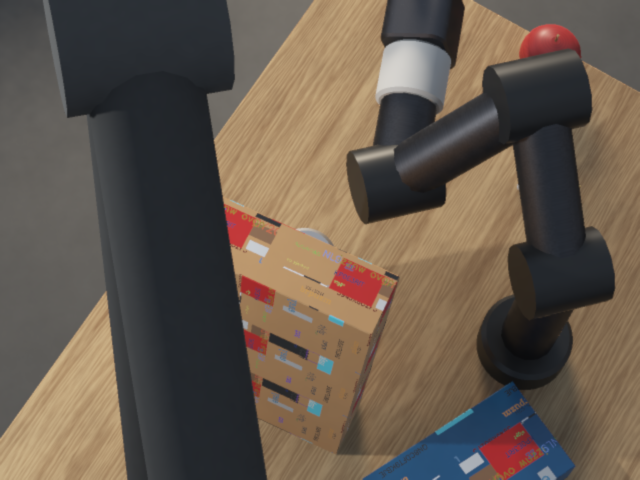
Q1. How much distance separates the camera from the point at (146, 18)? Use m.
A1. 0.80

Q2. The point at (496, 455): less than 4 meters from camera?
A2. yes

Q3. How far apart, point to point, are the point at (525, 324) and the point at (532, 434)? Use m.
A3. 0.10

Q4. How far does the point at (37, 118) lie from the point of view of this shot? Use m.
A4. 2.42

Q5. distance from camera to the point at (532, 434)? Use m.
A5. 1.54

